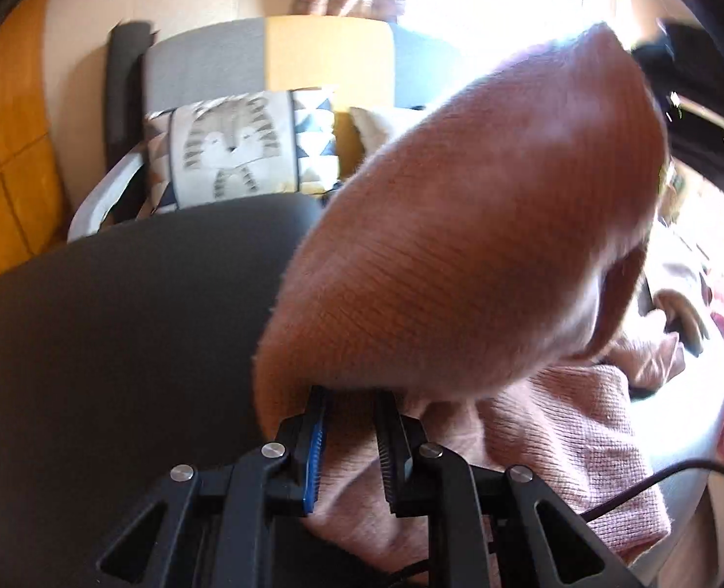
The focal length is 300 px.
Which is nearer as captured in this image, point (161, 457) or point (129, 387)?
point (161, 457)

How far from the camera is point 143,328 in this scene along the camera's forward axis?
21.1 centimetres

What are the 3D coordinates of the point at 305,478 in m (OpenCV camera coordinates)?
(-0.014, 0.047, 0.066)

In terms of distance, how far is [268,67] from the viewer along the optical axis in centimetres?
65.1

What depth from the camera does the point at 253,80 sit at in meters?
0.658

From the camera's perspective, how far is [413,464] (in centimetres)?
7.3

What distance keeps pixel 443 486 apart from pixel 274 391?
0.075 metres

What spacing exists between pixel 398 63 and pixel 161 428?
1059 millimetres

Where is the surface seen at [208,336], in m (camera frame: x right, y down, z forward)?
(-0.120, 0.032, 0.215)

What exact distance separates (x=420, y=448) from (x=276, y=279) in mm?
221

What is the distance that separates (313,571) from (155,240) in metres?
0.358

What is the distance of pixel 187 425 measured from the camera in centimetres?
16.2

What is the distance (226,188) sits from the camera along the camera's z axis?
675mm

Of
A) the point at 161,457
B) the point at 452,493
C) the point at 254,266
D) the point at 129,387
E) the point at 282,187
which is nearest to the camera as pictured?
the point at 452,493

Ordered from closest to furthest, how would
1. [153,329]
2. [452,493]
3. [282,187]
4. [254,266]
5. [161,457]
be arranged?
[452,493]
[161,457]
[153,329]
[254,266]
[282,187]

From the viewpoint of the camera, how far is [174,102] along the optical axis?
1.982 feet

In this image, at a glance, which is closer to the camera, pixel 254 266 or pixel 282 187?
pixel 254 266

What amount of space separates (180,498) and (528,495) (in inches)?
3.33

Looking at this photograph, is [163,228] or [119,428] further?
[163,228]

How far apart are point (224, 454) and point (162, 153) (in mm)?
754

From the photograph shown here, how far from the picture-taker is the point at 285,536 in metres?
0.124

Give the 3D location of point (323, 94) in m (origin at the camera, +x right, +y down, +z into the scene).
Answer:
(-0.099, -0.548, 0.697)

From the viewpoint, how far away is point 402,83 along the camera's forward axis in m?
0.800
